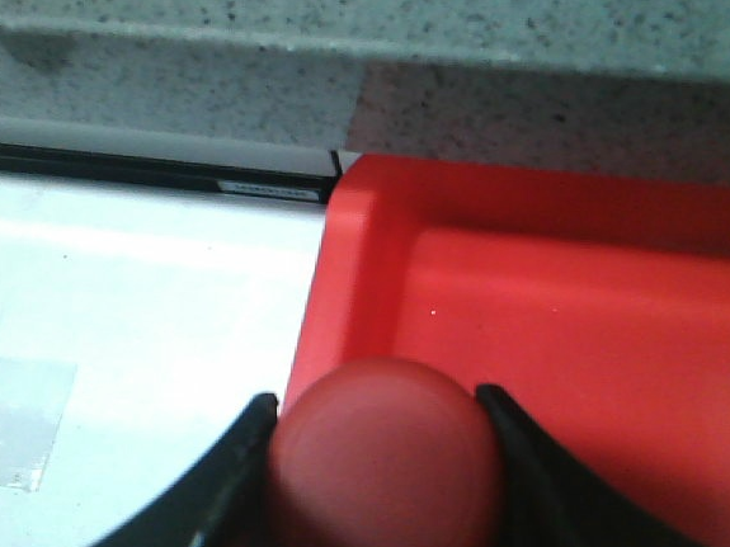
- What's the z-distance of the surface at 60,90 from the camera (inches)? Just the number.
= 6.7
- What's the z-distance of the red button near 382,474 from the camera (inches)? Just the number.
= 3.5
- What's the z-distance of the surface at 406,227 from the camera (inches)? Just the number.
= 8.1
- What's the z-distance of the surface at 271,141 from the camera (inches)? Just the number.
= 6.9
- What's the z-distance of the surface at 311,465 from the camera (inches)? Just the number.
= 3.6
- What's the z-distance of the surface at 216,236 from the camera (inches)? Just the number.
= 8.9
